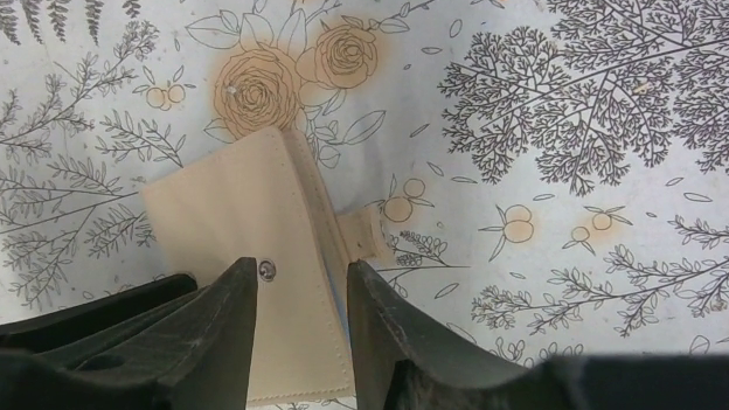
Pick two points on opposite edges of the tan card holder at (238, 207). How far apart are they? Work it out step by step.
Physical span: about 11.1 cm
Opposite edges: (228, 147), (350, 394)
Apparent span = sqrt((350 - 228)^2 + (394 - 147)^2) = 275 px
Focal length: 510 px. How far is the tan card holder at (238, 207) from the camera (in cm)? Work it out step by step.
Distance = focal length * physical span / apparent span = 510 * 11.1 / 275 = 20.6 cm
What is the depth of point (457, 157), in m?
0.20
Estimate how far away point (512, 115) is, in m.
0.20
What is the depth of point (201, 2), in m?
0.22
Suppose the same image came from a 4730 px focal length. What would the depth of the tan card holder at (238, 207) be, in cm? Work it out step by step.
Distance = focal length * physical span / apparent span = 4730 * 11.1 / 275 = 190.9 cm
